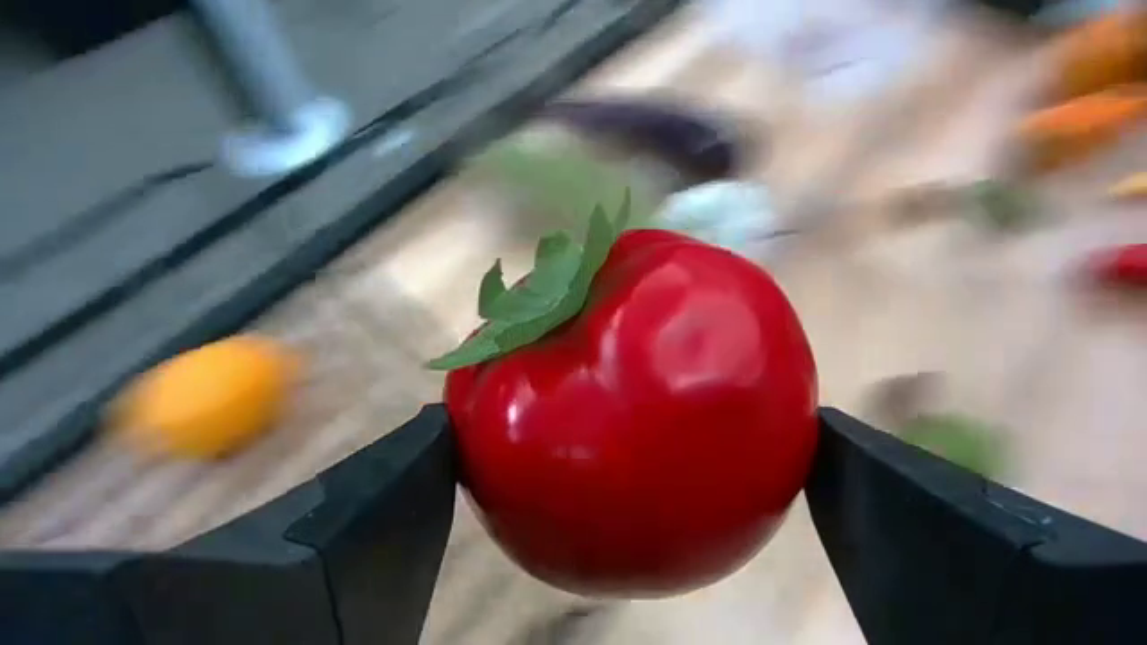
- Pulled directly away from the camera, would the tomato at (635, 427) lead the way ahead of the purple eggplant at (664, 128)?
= no
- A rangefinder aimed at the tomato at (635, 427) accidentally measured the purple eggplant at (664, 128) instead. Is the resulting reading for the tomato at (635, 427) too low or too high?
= too high
